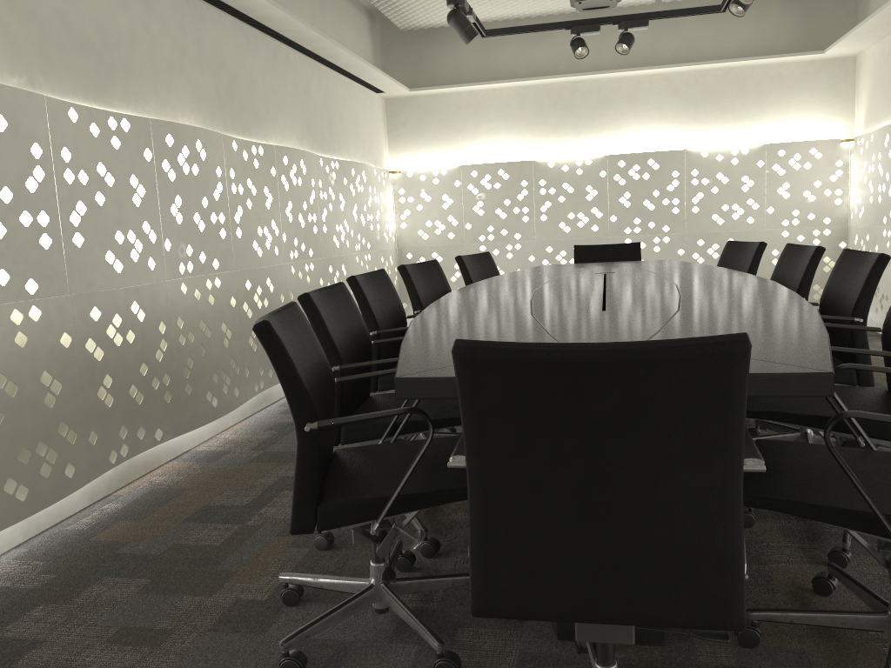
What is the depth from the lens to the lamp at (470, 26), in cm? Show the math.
Edges: (469, 9), (469, 43)
Physical size across the view ≈ 18.6 cm
Size in pixels = 43 - 9 = 34 px
Focal length ≈ 770 px
Distance = focal length · physical size / size in pixels = 770 · 18.6 / 34 = 421.2 cm
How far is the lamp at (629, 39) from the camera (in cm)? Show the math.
Edges: (646, 18), (620, 54)
Physical size across the view ≈ 26.3 cm
Size in pixels = √((646 - 620)² + (54 - 18)²) = 44 px
Distance = focal length · physical size / size in pixels = 770 · 26.3 / 44 = 460.2 cm
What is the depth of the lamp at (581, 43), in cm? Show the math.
Edges: (583, 25), (583, 59)
Physical size across the view ≈ 20.4 cm
Size in pixels = 59 - 25 = 34 px
Distance = focal length · physical size / size in pixels = 770 · 20.4 / 34 = 462.0 cm
